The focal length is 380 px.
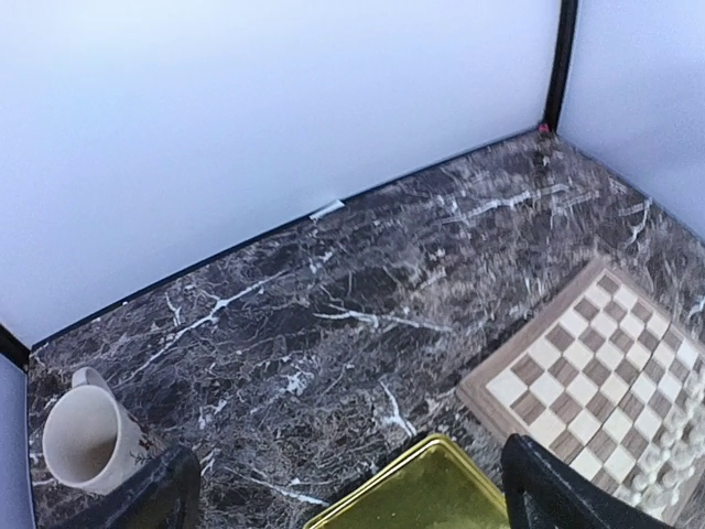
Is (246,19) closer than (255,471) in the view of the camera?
No

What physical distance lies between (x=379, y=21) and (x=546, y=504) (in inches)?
22.28

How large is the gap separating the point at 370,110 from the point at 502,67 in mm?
307

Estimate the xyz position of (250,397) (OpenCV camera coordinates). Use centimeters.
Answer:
(-10.5, 14.9, 40.2)

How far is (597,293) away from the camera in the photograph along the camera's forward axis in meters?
0.407

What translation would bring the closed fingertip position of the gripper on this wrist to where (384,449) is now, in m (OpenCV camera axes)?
(0.040, 0.130, 0.256)

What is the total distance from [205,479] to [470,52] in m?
0.741

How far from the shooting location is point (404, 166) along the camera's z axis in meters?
0.668

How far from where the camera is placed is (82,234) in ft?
1.461

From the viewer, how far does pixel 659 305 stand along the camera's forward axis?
40.3cm

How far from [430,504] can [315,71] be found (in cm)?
53.6

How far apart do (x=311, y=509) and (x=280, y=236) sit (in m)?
0.389

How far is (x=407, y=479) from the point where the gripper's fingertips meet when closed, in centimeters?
28.2

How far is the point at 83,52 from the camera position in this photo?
0.310 metres

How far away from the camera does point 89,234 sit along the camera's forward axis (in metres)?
0.452

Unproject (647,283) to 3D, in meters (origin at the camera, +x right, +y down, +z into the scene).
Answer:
(0.448, 0.027, 0.432)

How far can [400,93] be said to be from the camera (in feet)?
1.844

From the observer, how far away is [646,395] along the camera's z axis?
0.307 meters

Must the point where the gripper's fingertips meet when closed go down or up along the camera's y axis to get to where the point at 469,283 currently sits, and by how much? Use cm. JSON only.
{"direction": "up", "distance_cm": 3.0}

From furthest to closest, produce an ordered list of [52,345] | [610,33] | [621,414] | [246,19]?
[610,33], [52,345], [246,19], [621,414]

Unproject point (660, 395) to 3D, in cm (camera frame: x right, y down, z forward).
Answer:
(35.7, 14.6, 30.3)

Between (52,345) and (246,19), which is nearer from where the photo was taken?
(246,19)

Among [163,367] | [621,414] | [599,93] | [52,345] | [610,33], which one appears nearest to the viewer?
[621,414]

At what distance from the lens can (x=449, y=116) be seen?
0.641 m

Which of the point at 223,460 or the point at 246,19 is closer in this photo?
the point at 223,460

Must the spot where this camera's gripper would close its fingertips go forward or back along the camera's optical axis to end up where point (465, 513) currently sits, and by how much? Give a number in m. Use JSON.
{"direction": "forward", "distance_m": 0.198}

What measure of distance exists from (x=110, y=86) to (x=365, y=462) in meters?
0.503
